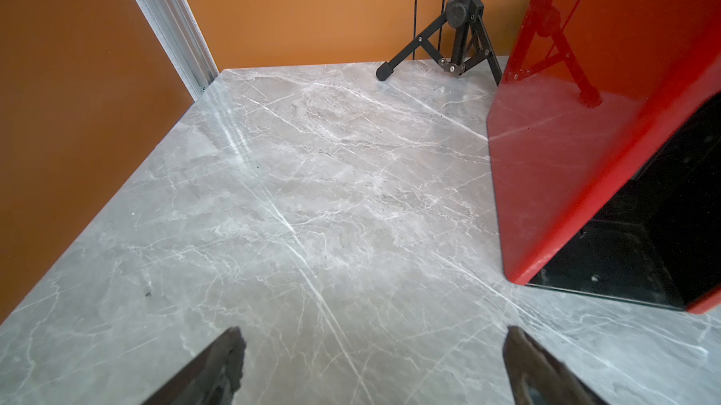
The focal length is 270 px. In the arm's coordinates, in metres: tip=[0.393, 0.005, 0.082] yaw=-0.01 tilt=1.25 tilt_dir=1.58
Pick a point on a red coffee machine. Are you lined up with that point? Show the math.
Red coffee machine: at (582, 140)
Where the gripper would land if lowered vertically: (383, 386)
Offset right in the image ≈ 0.092 m
Offset up in the image ≈ 0.066 m
Image right, in the arm's axes = (cos(yaw), sin(yaw)) = (cos(-0.01), sin(-0.01)) = (1.000, -0.010)
Image up, in the arm's axes = (-sin(yaw), cos(yaw)) = (0.010, 1.000)
Move = offset right · image right + offset up · image up = 0.092 · (1.000, -0.010) + 0.066 · (0.010, 1.000) = (0.093, 0.065) m
Goal = tip + move = (0.393, 0.005) + (0.093, 0.065) = (0.486, 0.070) m
Length of the move = √(0.093² + 0.065²) = 0.113 m
Lined up (within 0.02 m)? 0.113 ≥ 0.02, so no
